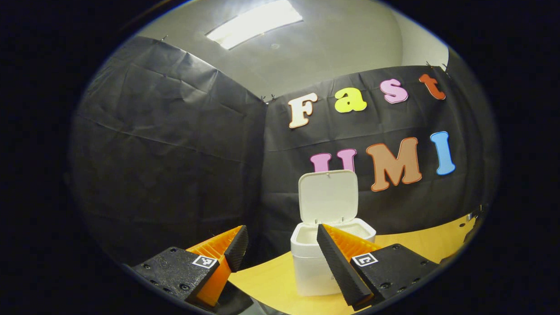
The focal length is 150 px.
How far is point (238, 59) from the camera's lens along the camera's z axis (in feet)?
5.926

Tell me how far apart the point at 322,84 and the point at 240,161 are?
3.131 feet

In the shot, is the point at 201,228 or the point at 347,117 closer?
the point at 201,228

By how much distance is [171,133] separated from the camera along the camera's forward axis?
1.509 ft

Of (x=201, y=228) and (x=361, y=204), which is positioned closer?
(x=201, y=228)

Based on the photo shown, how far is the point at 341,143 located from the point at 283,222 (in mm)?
755

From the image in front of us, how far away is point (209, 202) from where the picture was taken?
58.6 centimetres

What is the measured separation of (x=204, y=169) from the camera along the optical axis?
605 mm

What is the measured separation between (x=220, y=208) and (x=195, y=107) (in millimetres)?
590

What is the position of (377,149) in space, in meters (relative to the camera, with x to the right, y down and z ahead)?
(0.544, -0.049, 0.668)

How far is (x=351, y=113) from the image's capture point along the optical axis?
2.670ft

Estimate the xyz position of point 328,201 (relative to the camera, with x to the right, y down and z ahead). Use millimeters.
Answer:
(144, 149, 388)

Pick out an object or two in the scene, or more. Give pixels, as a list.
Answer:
- ceiling light [253,23]

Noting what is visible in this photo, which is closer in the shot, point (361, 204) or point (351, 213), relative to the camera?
point (351, 213)

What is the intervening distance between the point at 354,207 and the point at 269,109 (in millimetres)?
1192

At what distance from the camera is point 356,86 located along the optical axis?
32.58 inches

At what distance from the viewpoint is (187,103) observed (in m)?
0.540

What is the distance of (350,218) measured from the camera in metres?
0.360
